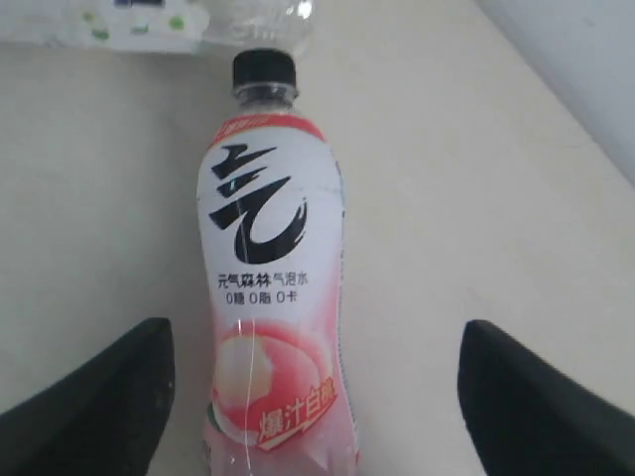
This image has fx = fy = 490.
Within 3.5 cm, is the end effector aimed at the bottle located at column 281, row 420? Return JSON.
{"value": false}
